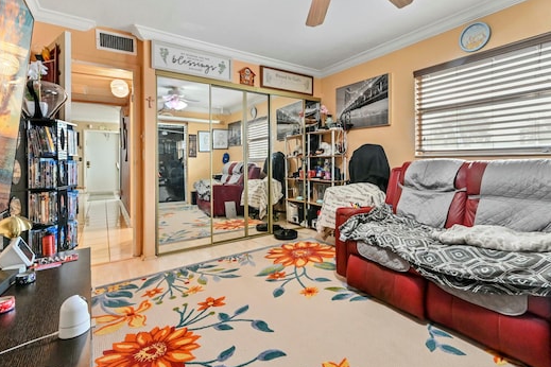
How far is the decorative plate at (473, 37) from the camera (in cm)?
267.8
